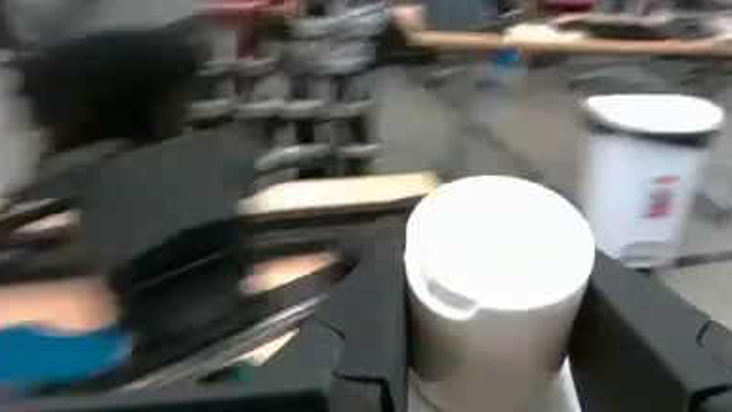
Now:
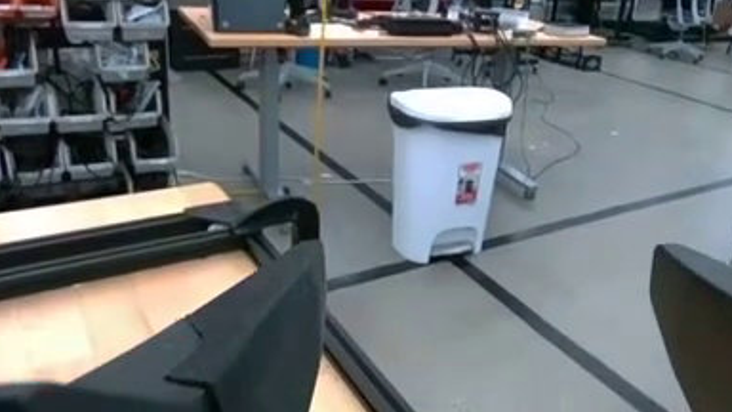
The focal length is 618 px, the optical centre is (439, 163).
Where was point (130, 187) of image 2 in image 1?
[341, 171]
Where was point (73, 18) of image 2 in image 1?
[305, 15]
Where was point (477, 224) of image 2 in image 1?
[668, 240]
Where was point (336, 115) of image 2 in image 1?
[527, 117]
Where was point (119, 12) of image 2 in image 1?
[341, 10]
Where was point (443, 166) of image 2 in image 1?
[636, 177]
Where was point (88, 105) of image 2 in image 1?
[306, 94]
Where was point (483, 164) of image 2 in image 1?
[680, 178]
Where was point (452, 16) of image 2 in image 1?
[658, 20]
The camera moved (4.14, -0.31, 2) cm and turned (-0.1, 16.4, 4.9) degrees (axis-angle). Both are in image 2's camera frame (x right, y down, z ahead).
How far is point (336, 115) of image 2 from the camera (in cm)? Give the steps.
Same point in image 1: (527, 117)
Lens distortion: small
With the camera's turn undone = (527, 117) rotated by (0.1, -16.4, -4.9) degrees = (345, 116)
Parallax in x = 345 - 336 = 9 px, too small to triangulate
Depth by eye ≈ 383.8 cm
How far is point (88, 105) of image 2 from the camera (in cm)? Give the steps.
Same point in image 1: (306, 94)
Lens distortion: small
With the camera's turn undone = (306, 94) rotated by (0.1, -16.4, -4.9) degrees = (97, 106)
Parallax in x = 97 - 88 = 9 px, too small to triangulate
Depth by eye ≈ 199.6 cm
